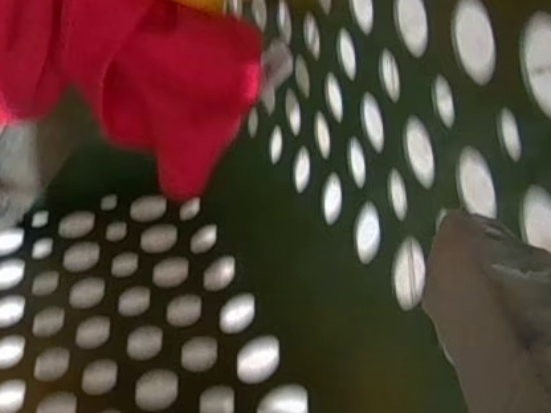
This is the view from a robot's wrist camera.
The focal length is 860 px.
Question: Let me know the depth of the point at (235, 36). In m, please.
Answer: Close to 0.303 m.

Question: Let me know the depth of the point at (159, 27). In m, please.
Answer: Close to 0.297 m.

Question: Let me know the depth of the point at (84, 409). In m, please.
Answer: Close to 0.297 m.

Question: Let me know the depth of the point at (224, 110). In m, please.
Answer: Close to 0.303 m.

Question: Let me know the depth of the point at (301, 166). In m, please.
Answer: Close to 0.350 m.

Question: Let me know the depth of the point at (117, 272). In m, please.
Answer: Close to 0.370 m.

